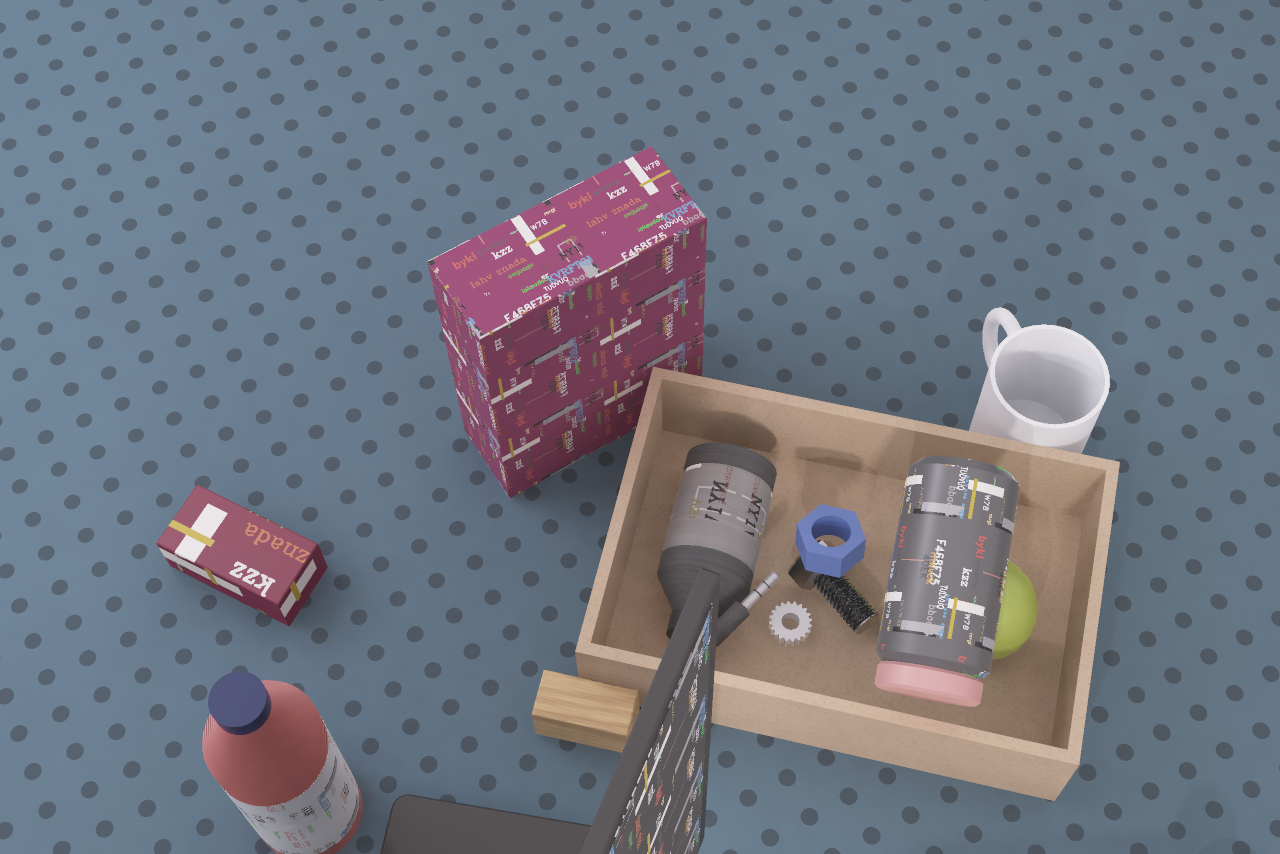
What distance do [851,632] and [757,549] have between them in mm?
83

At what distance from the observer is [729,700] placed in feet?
3.554

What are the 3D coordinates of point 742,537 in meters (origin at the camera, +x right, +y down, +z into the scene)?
(0.064, 0.069, 1.126)

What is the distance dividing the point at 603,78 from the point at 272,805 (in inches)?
24.81

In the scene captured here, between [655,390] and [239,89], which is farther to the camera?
[239,89]

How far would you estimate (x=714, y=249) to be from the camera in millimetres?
1291

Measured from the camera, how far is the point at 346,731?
1.130 metres

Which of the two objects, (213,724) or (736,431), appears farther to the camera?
(736,431)

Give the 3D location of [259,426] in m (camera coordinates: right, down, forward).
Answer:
(-0.260, 0.000, 1.231)

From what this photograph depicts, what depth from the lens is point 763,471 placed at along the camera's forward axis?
3.773 ft

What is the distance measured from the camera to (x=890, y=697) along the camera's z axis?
113.2 centimetres

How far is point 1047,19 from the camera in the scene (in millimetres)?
1383

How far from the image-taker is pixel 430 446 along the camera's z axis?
122.2cm

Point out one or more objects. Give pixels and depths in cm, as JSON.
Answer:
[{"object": "box", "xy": [243, 555], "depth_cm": 114.4}, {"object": "plug", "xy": [741, 608], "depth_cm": 110.3}]

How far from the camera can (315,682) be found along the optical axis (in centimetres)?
114.5

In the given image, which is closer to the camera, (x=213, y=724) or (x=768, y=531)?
(x=213, y=724)

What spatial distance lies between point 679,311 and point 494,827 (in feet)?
1.103

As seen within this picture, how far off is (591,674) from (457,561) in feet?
0.447
